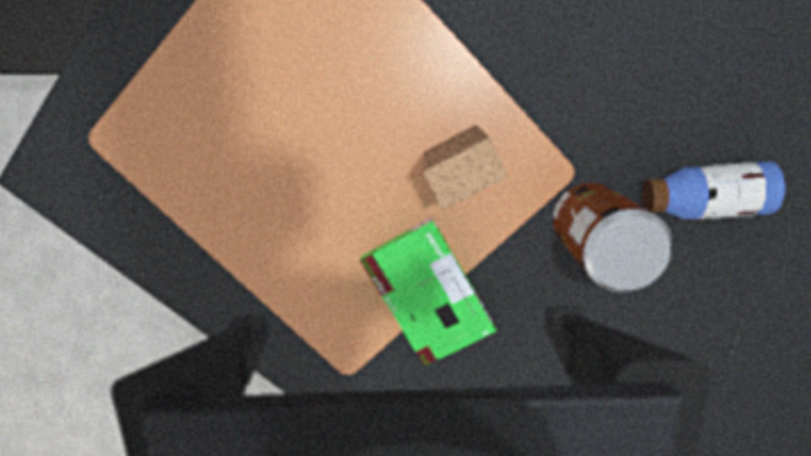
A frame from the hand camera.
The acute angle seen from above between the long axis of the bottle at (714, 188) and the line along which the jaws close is 3°.
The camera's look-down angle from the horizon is 75°.
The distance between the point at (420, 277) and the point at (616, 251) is 19 cm.
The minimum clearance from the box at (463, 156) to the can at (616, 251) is 8 cm.
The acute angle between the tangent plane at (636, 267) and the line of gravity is 90°.
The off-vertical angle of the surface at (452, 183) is 90°.
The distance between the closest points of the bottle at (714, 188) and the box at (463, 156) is 14 cm.
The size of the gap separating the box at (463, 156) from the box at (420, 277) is 3 cm.
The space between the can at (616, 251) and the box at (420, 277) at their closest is 10 cm.
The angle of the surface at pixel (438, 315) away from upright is 90°.
